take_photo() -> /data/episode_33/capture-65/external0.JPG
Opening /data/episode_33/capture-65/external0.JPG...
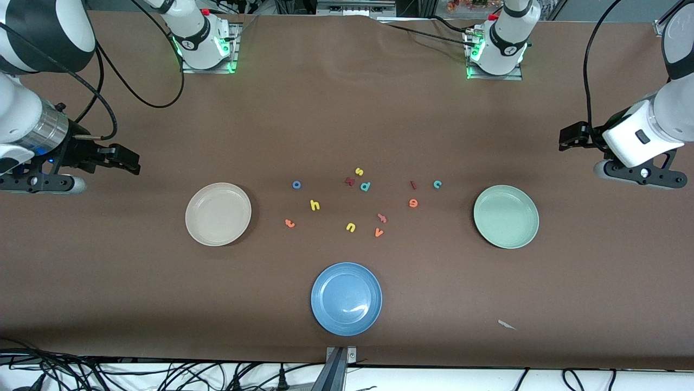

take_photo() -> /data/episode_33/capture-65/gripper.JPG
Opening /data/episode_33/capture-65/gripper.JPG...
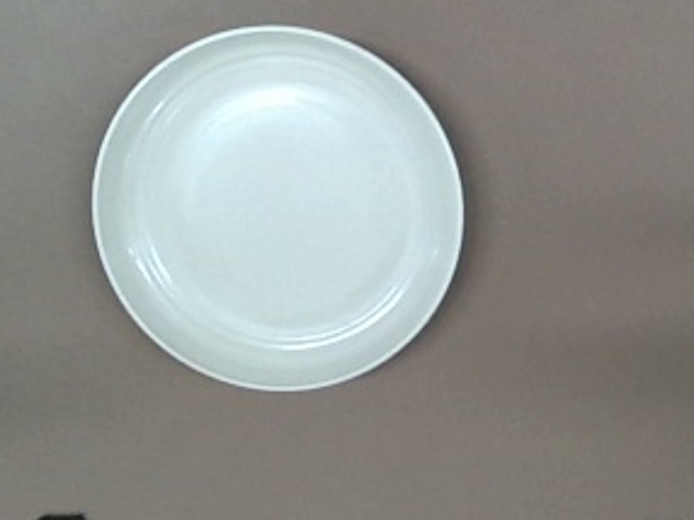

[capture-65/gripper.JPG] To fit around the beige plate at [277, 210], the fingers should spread 20 cm.
